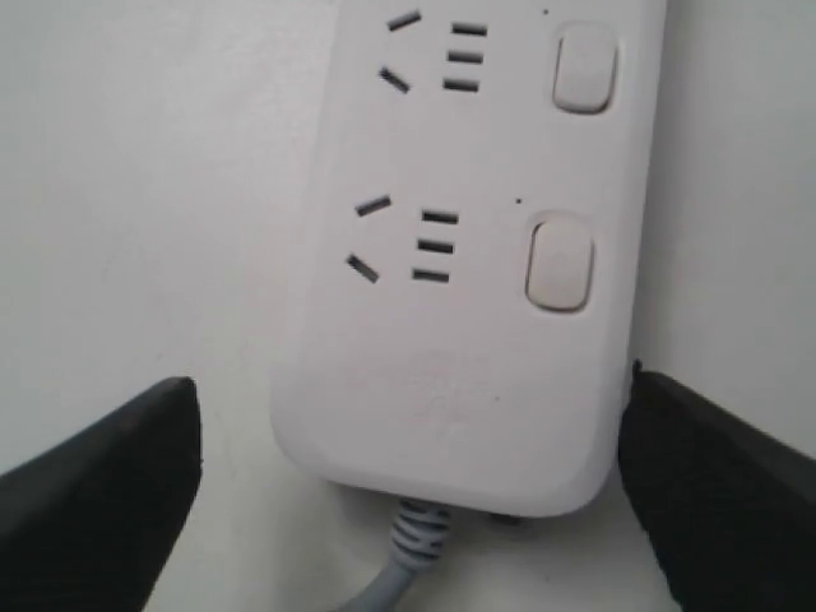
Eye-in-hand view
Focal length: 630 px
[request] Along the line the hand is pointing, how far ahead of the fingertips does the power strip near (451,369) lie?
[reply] Roughly 0.3 in.
